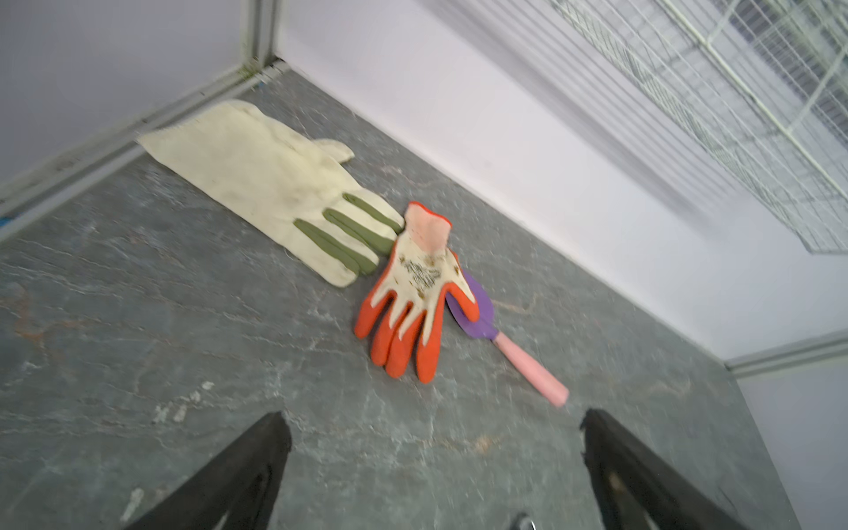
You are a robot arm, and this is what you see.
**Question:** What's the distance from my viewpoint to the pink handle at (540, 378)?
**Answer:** I'd estimate 35.5 cm.

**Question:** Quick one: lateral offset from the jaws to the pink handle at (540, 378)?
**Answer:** Approximately 13.5 cm to the right.

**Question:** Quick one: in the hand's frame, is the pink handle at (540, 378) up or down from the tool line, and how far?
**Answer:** Move the gripper 18.8 cm down.

